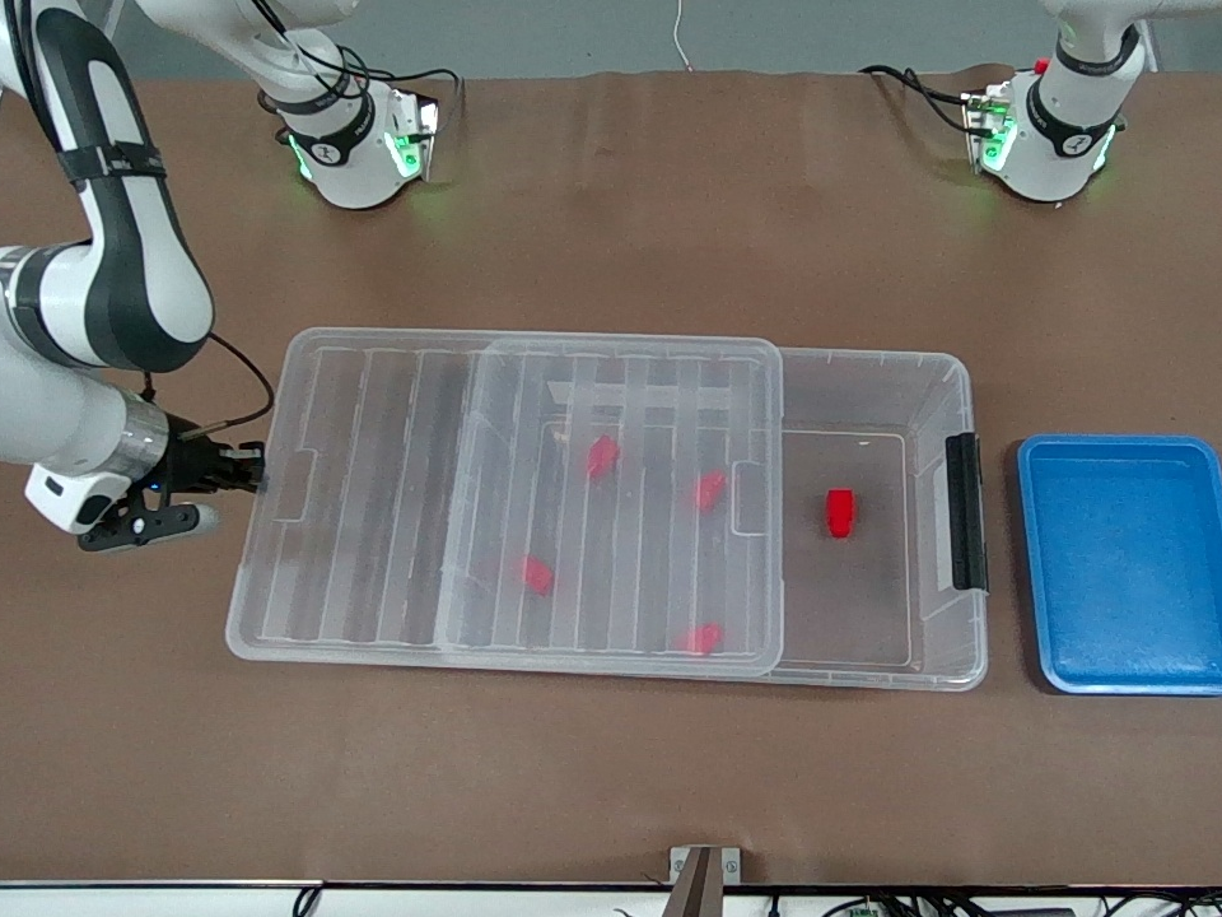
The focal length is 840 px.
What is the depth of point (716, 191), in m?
1.296
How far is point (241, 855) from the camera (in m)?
0.982
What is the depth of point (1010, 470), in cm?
112.8
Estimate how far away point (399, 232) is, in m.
1.289
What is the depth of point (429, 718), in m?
1.037
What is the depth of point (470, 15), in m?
2.578
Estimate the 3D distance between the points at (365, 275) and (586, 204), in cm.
34.9
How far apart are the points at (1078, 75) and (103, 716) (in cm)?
146.9
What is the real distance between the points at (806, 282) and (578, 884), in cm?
85.7
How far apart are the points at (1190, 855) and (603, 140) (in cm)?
125.2
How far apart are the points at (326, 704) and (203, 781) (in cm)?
16.1
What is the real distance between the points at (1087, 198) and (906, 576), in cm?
67.0
